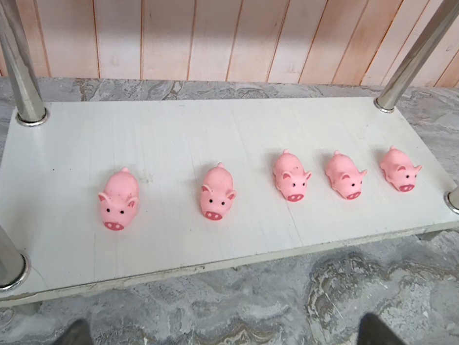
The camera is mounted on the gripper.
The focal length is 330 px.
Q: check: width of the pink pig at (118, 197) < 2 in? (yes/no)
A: yes
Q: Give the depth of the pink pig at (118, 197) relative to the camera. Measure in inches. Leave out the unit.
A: 11
